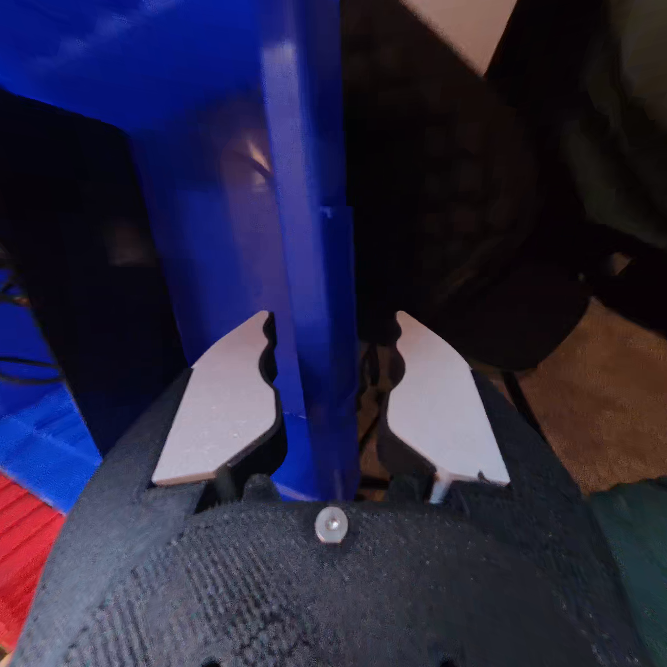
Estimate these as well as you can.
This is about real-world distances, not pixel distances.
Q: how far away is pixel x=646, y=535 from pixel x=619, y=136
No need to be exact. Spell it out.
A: eight inches
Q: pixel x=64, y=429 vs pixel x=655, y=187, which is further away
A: pixel x=64, y=429
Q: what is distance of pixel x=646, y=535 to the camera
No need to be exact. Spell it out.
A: six inches
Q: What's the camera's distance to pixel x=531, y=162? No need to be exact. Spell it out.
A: four inches
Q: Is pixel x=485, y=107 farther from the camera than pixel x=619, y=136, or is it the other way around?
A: pixel x=619, y=136
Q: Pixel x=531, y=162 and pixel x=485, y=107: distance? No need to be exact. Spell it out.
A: one inch
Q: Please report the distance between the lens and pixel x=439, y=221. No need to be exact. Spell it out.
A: five inches
